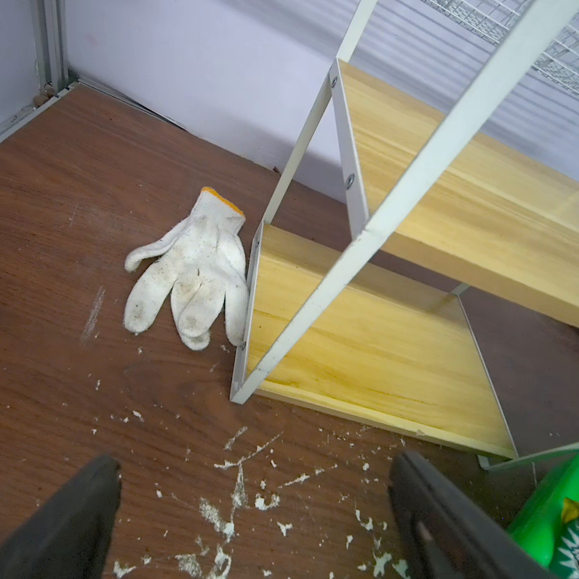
* **finger alignment to the green basket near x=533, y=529:** right by 191 mm; down by 148 mm
* **the white glove lateral offset from the jaws:** left by 52 mm
* **the white glove camera range:** 336 mm
